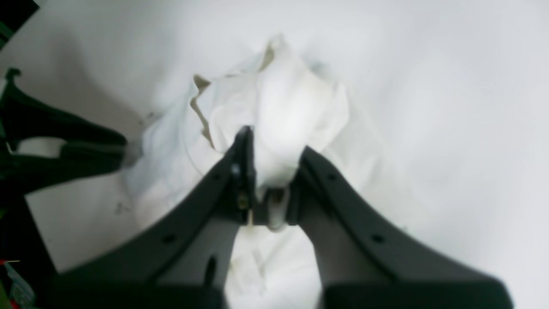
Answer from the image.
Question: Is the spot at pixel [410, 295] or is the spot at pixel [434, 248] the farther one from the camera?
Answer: spot at pixel [434, 248]

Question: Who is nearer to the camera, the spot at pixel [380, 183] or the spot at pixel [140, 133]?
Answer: spot at pixel [380, 183]

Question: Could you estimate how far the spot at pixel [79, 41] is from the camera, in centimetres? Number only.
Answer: 35.5

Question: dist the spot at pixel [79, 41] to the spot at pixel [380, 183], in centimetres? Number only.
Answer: 46.8

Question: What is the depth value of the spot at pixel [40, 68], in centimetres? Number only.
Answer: 34.9

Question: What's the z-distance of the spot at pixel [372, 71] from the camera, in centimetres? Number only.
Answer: 27.4

